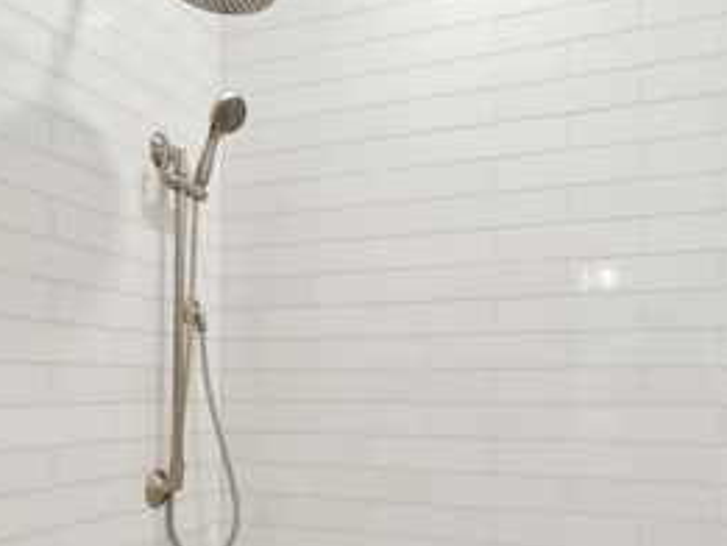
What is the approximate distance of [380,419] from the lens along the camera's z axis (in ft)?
6.32

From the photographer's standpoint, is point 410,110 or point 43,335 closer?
point 43,335

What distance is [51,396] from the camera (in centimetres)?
162

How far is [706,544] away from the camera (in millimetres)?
1555

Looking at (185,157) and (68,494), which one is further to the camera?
(185,157)

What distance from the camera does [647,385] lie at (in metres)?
1.66

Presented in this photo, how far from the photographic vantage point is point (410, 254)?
76.9 inches

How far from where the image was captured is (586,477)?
66.4 inches

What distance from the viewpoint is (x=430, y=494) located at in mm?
1837

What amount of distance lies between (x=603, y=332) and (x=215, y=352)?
1039 mm

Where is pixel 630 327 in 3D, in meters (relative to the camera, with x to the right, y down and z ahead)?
(0.61, 0.13, 1.69)

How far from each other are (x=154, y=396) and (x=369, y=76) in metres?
0.97

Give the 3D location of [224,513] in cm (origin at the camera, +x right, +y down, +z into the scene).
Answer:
(-38, 66, 208)

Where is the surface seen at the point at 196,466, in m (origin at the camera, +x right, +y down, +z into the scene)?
(-0.43, 0.52, 2.03)

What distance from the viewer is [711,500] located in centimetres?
157

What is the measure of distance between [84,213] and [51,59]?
308 mm

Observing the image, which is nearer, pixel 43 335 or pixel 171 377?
pixel 43 335

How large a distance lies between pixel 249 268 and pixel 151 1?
2.23ft

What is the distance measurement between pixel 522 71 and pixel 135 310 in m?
1.08

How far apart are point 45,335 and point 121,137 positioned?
521mm

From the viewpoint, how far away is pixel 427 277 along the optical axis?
1926mm
